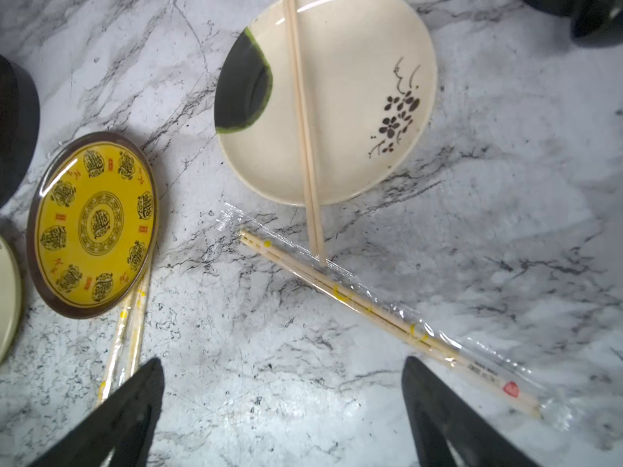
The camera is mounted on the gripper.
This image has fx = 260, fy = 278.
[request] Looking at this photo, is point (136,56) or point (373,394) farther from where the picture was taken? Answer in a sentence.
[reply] For point (136,56) versus point (373,394), the deeper object is point (136,56).
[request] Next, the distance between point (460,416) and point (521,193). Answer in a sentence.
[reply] The distance separating point (460,416) and point (521,193) is roughly 14.5 cm.
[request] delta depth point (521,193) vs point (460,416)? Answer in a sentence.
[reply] The additional distance from the camera to point (521,193), beyond point (460,416), is 9.6 cm.
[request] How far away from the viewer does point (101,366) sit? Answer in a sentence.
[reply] Measured from the camera, point (101,366) is 21.1 cm away.
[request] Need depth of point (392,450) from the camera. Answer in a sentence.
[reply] The scene depth at point (392,450) is 16.8 cm.
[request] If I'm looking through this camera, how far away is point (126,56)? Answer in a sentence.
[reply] Point (126,56) lies at roughly 24.4 cm from the camera.
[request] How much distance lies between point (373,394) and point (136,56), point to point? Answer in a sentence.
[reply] As the crow flies, point (373,394) to point (136,56) is 34.5 cm.
